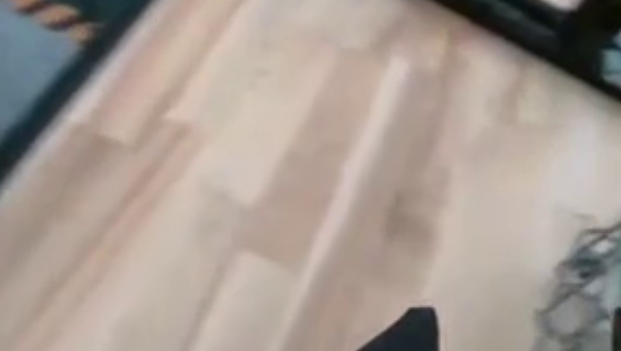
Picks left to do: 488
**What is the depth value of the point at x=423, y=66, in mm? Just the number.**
641

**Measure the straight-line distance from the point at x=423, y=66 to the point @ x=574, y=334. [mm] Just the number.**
274

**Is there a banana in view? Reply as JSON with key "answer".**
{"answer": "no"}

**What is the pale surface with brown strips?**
A wooden board or tabletop

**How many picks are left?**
There are 488 picks left to do.

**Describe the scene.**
A blurry view looks down on a pale wooden surface with light and darker brown strips. A tangled grey object lies at the right, and dark edges border the surface at the top. A dark, pointed shape, likely part of the gripper, pokes in at the bottom.

